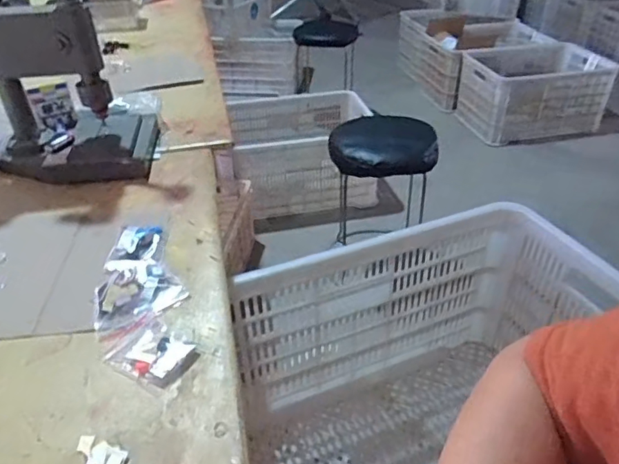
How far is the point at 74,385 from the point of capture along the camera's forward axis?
45.6cm

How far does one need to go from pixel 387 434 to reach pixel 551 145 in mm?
2186

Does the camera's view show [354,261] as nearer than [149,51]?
Yes

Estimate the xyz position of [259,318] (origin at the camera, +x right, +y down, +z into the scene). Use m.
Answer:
(-0.074, 0.128, 0.764)

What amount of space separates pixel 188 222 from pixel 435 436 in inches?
21.43

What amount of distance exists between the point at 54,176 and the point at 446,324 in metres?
0.701

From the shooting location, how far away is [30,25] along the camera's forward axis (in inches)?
26.81

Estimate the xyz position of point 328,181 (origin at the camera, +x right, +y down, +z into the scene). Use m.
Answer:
(0.074, -0.191, 1.997)

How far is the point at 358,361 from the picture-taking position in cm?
90.9

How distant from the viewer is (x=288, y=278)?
0.745 m

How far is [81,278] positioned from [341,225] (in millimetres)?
1366

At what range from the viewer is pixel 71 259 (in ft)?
1.988

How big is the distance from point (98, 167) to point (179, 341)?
366mm

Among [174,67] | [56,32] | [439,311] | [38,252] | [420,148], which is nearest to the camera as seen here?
[38,252]

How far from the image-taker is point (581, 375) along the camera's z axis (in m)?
0.310

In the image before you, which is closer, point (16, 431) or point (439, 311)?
point (16, 431)

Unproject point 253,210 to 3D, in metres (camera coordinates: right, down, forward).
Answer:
(-0.209, -0.078, 1.962)

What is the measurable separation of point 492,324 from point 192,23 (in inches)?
44.18

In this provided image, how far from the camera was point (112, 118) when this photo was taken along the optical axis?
86.4 cm

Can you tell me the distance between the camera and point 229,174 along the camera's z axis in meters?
1.758

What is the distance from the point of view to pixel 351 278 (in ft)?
2.625

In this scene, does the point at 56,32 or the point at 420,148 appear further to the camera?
the point at 420,148

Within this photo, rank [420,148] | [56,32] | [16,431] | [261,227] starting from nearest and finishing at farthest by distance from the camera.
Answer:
1. [16,431]
2. [56,32]
3. [420,148]
4. [261,227]
